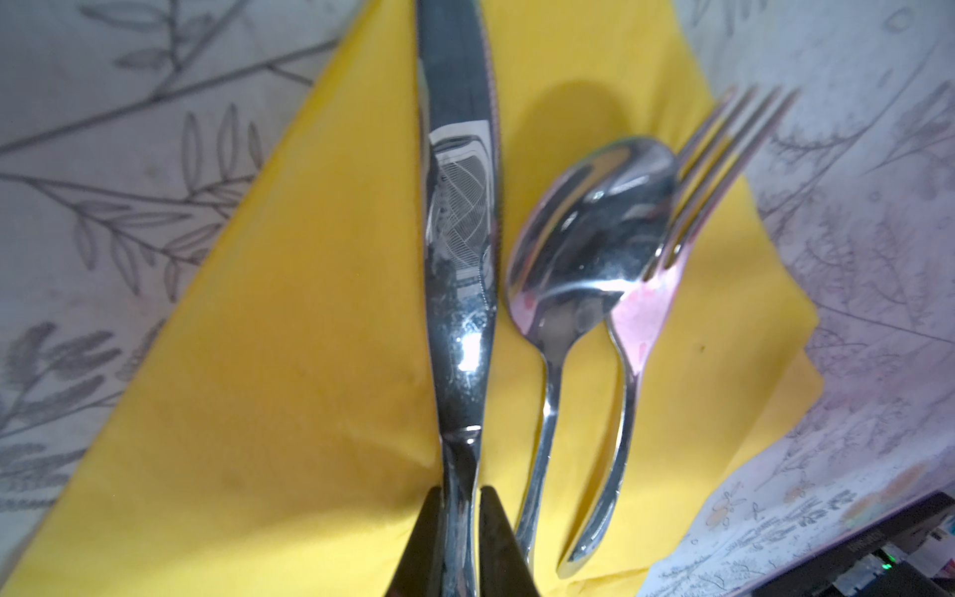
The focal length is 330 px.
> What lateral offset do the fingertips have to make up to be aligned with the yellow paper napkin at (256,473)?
Left: 4.6 cm.
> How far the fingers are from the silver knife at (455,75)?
9.5 cm.
